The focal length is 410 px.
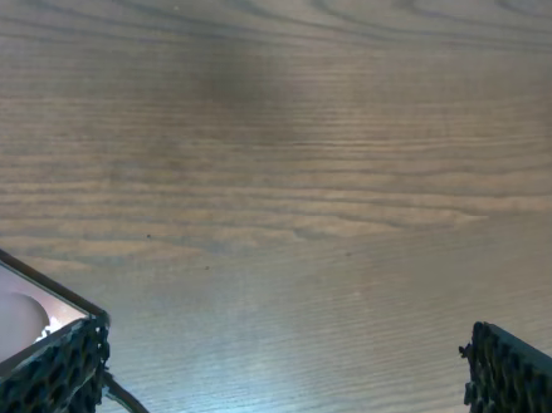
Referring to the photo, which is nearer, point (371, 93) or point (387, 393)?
point (387, 393)

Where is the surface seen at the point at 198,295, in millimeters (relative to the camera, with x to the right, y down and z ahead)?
(-63, 73, 339)

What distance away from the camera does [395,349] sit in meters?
0.37

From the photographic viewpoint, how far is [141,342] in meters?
0.32

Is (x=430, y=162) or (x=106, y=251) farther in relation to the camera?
(x=430, y=162)

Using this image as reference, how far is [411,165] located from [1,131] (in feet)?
1.19

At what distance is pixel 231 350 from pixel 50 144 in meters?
0.22

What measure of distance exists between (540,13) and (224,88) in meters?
0.42

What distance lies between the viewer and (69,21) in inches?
13.94

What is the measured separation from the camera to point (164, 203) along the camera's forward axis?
1.134ft

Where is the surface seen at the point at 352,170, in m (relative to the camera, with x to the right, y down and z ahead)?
(0.075, -0.035, 0.392)

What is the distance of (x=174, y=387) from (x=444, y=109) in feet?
1.23

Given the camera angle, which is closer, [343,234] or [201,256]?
[201,256]

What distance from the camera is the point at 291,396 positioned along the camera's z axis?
341 mm

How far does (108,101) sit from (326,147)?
0.20m

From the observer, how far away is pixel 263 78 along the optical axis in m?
0.39

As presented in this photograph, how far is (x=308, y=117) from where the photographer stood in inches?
15.40

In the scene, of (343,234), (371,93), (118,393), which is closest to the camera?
(118,393)

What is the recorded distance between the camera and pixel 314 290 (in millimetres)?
362

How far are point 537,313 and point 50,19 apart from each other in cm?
54.1

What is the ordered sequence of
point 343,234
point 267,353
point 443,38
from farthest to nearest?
point 443,38
point 343,234
point 267,353

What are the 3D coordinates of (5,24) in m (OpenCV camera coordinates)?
(-0.221, -0.150, 0.341)

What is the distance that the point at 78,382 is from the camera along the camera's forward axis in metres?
0.08
